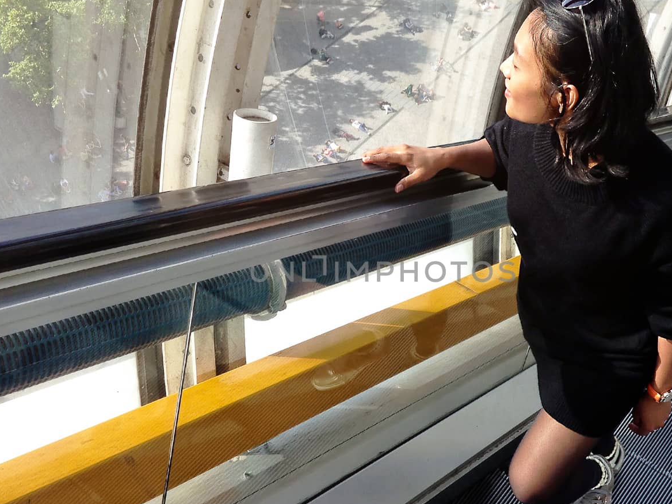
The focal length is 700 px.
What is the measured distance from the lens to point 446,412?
2.25m

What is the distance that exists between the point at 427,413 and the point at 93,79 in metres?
5.92

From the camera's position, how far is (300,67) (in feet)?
26.9

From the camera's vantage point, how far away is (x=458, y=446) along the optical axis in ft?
7.12

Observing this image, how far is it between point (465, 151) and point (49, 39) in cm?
591

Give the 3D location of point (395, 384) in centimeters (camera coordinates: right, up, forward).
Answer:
(17, -38, 200)

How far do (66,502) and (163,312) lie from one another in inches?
15.5

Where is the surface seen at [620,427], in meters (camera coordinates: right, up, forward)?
(1.07, -0.66, 2.56)

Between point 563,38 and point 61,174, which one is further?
point 61,174

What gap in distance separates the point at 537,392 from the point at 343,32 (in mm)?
6735

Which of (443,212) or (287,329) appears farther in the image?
(443,212)

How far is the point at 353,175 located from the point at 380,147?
0.11 meters

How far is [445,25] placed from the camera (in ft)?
29.6

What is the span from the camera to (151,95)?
5848mm

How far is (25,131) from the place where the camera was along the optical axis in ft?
23.0

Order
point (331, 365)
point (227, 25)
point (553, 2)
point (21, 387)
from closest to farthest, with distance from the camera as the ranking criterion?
point (21, 387)
point (553, 2)
point (331, 365)
point (227, 25)

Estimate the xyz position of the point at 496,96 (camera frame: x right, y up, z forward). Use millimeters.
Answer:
(1938, 1878, 8393)

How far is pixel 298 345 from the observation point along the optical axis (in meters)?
1.62

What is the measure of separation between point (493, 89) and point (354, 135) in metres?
1.97

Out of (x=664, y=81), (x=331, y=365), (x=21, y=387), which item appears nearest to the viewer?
(x=21, y=387)

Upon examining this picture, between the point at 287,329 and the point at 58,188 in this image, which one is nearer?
the point at 287,329

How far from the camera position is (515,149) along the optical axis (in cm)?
176

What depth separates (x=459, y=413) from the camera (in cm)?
227
